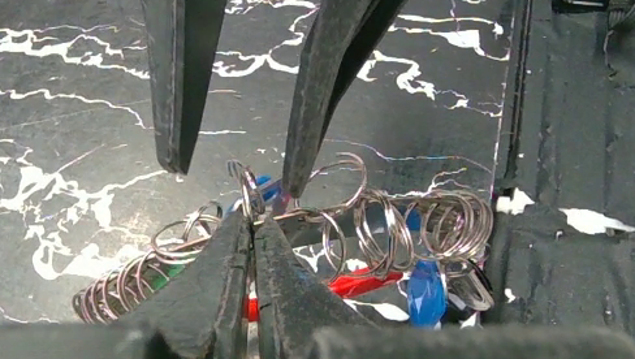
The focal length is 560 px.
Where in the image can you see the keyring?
(376, 232)

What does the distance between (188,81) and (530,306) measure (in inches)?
7.46

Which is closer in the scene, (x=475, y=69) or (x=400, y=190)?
(x=400, y=190)

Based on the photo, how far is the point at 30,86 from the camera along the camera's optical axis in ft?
1.10

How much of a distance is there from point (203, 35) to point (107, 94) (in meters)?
0.21

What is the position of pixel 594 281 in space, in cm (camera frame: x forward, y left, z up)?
(25.7, -11.9, -4.4)

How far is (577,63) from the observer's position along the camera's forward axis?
31.4 cm

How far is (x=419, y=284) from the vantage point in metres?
0.24

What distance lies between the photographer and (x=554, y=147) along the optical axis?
0.29 metres

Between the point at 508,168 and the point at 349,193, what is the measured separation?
79mm

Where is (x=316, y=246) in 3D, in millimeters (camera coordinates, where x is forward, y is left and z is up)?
(263, 1, -31)

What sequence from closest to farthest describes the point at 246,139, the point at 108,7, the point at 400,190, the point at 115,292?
the point at 115,292, the point at 400,190, the point at 246,139, the point at 108,7

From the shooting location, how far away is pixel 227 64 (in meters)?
0.33

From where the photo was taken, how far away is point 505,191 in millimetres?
281

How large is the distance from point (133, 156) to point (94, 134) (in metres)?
0.03

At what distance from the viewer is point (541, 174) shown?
284mm

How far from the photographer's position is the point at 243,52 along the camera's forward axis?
33.4cm

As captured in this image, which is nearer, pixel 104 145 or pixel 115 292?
pixel 115 292
